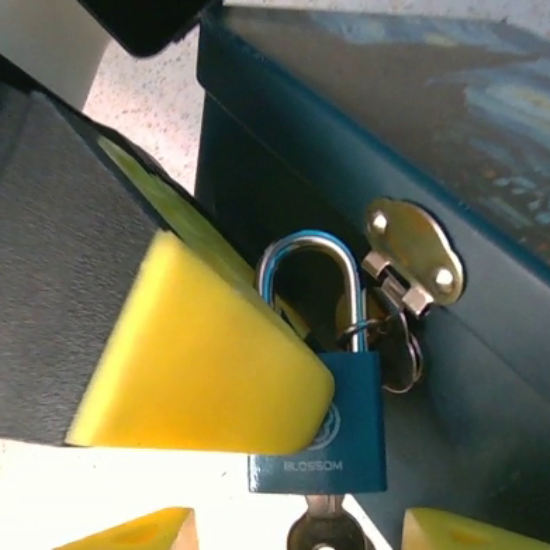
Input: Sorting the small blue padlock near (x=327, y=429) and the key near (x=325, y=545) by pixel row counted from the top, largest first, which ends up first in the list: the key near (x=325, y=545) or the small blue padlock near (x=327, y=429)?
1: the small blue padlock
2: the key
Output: 2
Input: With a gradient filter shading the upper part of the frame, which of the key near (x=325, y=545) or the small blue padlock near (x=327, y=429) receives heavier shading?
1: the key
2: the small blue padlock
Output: 2
